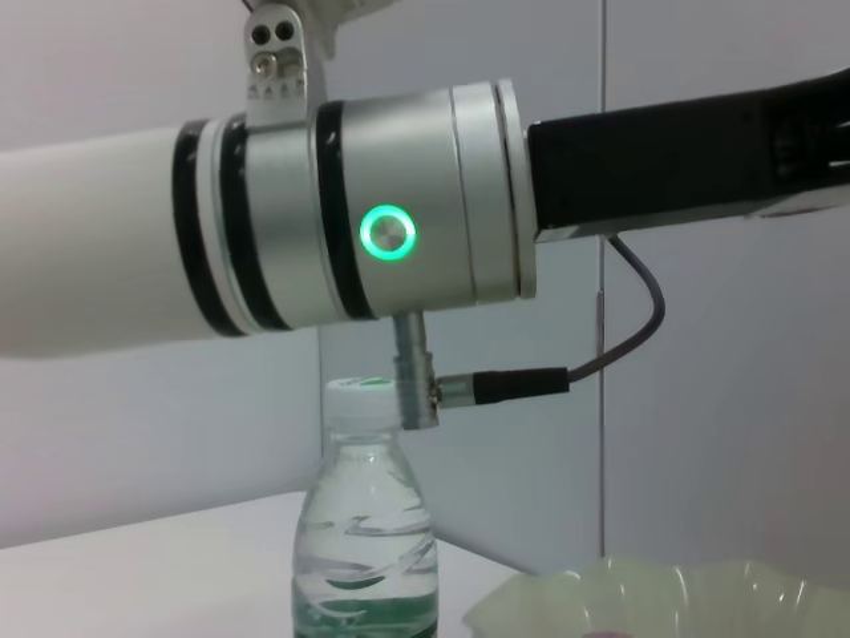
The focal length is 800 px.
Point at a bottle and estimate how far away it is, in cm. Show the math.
Pixel: (364, 570)
Endpoints: (303, 508), (424, 508)
Size in the image = 424 - 303 = 121 px
Physical size ≈ 4.8 cm
Depth = focal length * physical size / size in the image = 800 * 4.8 / 121 = 31.7 cm
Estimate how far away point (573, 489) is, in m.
0.56
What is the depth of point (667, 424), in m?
0.50
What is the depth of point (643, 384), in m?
0.51
